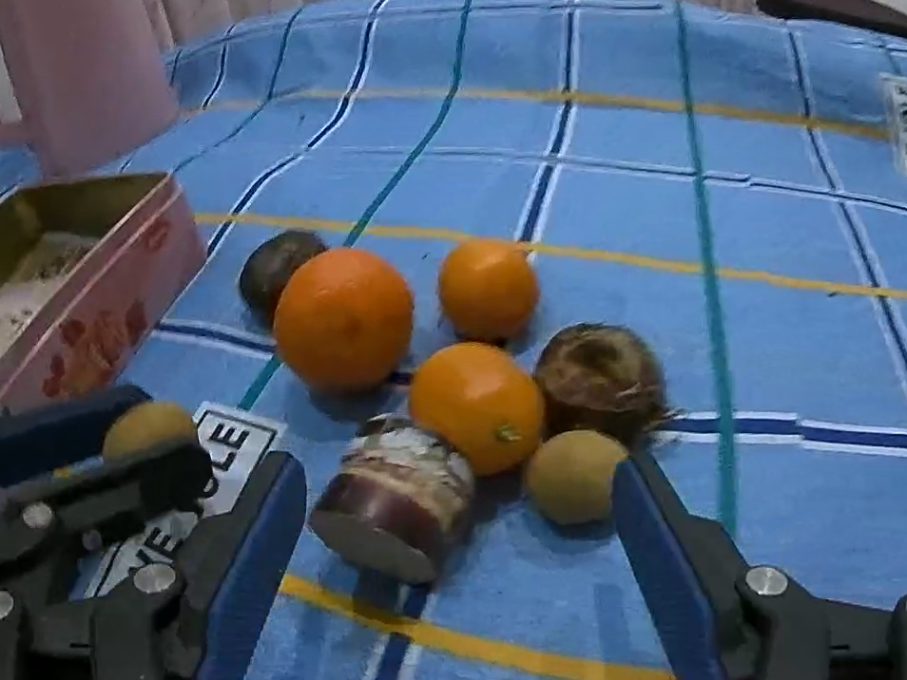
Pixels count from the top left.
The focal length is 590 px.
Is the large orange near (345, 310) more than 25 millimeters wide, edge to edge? yep
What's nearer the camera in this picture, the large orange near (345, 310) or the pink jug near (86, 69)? the large orange
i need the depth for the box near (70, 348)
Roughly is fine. 186 millimeters
